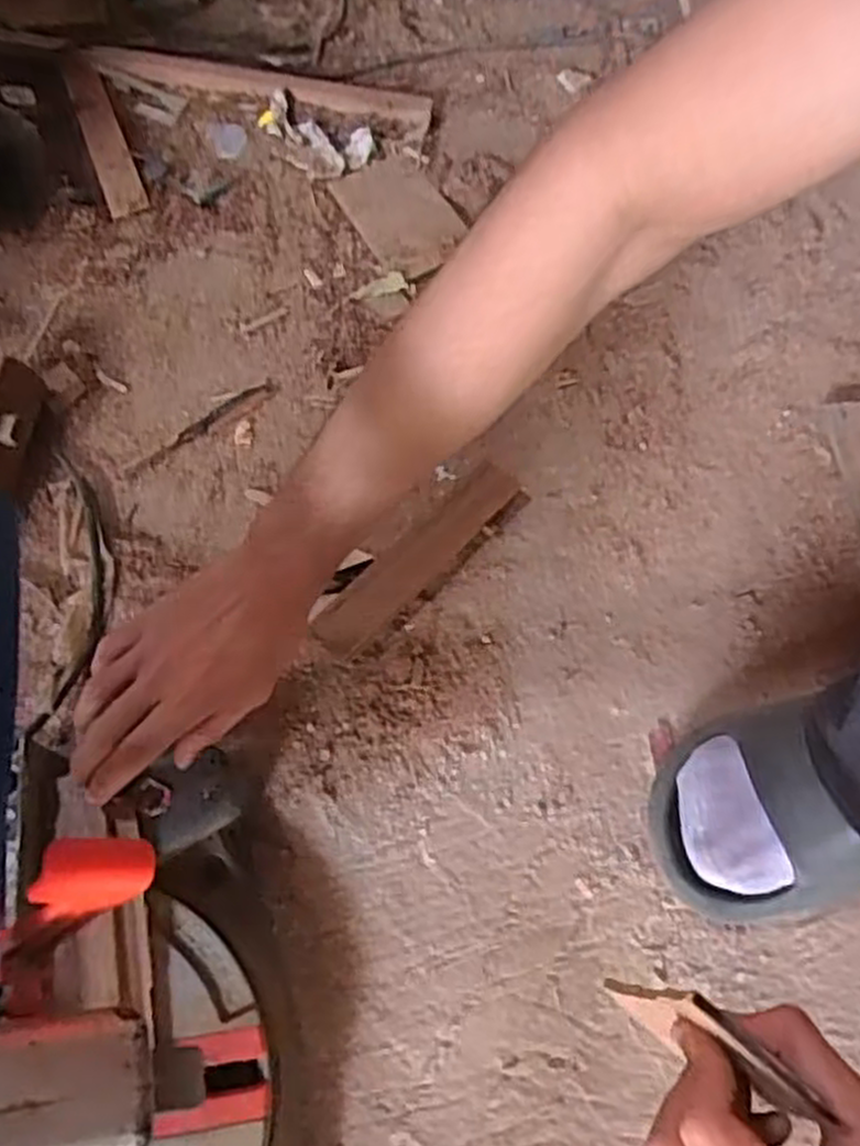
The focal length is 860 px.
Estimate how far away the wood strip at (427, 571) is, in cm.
62.1
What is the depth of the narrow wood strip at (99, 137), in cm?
86.7
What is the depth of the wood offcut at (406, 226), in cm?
79.8
